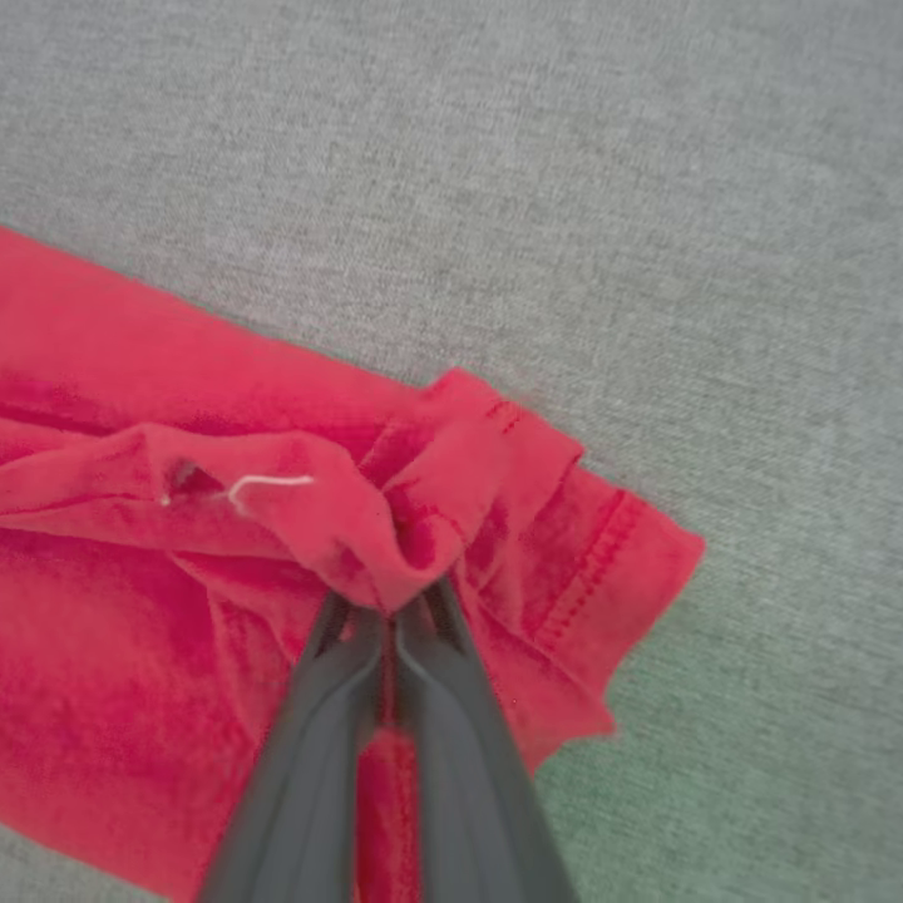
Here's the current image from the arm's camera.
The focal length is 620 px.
At full length, the hem measures close to 3.4cm.
The z-distance from the camera to the hem is 11.3cm.
The real width of the hem is roughly 1.7cm.
